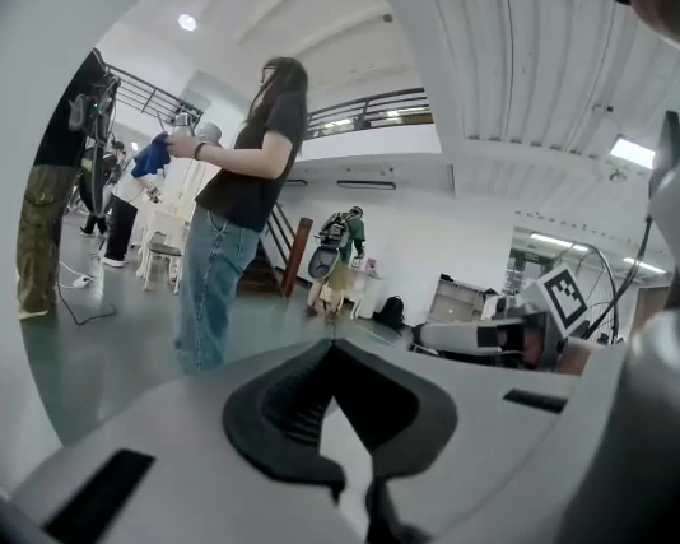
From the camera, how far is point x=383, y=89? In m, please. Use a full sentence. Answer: Point x=383, y=89 sits 3.95 meters from the camera.
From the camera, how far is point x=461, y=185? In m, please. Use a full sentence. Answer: Point x=461, y=185 sits 2.53 meters from the camera.
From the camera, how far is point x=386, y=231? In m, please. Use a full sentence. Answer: Point x=386, y=231 sits 3.62 meters from the camera.
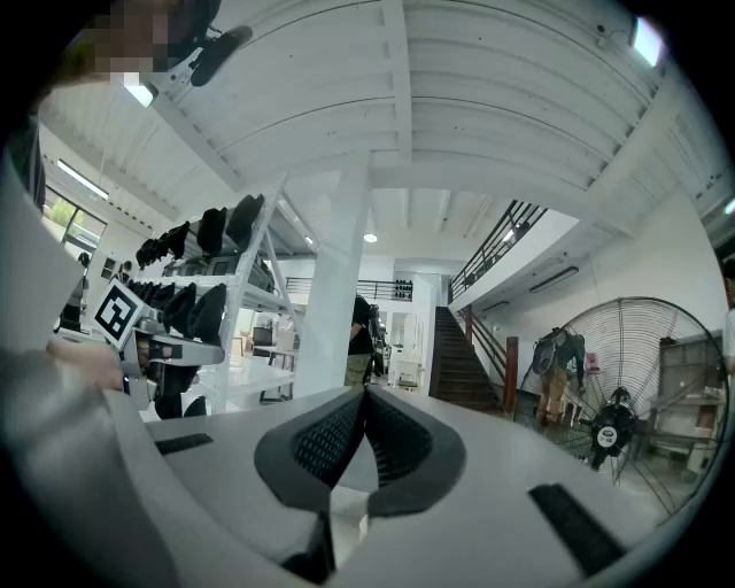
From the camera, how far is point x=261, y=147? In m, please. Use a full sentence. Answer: Point x=261, y=147 sits 1.23 meters from the camera.
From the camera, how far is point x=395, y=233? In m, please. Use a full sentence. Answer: Point x=395, y=233 sits 7.69 meters from the camera.
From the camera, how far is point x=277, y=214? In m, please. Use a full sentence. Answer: Point x=277, y=214 sits 0.78 meters from the camera.
